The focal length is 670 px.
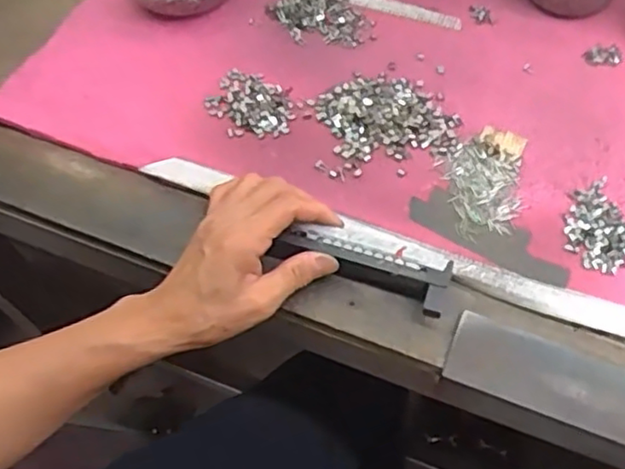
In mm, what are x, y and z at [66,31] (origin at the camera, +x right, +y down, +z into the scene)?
(-200, -167, 583)

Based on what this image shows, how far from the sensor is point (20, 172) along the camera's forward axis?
53.7 centimetres

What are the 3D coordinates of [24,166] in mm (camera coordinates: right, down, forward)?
(-214, -51, 538)

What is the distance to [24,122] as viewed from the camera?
0.550 metres

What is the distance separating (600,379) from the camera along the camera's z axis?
0.418 meters

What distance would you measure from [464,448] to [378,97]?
692 mm

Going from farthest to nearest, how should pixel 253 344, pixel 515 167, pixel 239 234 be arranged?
1. pixel 253 344
2. pixel 515 167
3. pixel 239 234

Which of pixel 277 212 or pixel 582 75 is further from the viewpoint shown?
pixel 582 75

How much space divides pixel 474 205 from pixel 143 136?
10.22 inches

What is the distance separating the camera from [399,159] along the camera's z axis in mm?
505

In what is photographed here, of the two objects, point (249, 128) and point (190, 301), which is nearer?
point (190, 301)

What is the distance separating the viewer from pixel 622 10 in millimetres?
566

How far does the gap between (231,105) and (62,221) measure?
15.0 centimetres

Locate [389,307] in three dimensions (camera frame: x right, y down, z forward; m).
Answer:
(0.053, 0.050, 0.458)

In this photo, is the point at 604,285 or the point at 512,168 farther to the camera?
the point at 512,168

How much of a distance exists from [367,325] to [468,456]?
2.106ft

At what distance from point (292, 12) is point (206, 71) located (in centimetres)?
9.3

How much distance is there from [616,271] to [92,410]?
960 mm

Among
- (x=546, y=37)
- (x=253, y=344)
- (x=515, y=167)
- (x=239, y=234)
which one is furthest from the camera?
(x=253, y=344)

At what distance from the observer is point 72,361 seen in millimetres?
428

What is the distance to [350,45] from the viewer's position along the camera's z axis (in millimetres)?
568

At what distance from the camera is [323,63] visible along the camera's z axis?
557mm

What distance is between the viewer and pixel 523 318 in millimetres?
447
